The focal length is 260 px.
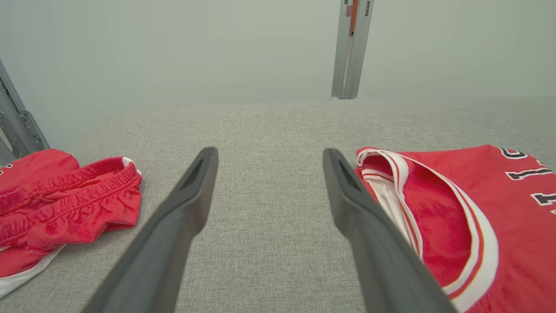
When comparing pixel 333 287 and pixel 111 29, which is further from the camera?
pixel 111 29

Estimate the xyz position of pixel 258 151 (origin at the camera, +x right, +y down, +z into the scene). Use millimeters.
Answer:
(-25, -7, 336)

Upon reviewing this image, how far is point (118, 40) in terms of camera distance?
66.2 cm

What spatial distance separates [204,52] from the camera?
696mm

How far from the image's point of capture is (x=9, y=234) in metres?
0.209

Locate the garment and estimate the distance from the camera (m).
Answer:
(509, 236), 0.198 m

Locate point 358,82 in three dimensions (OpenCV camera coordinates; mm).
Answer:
(234, -217, 764)

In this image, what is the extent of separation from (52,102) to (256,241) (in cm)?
90.1

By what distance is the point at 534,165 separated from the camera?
0.877 feet

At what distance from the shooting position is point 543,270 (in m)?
0.169

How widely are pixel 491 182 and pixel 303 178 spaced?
0.175m

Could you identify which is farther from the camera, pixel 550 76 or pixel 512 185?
pixel 550 76

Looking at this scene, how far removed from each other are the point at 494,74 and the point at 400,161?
2.530 feet

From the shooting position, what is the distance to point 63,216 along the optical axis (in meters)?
0.226

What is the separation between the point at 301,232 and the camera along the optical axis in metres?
0.240

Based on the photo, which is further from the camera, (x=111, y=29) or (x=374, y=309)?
(x=111, y=29)

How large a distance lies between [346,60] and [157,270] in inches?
30.12

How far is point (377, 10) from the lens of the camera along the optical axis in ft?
2.131
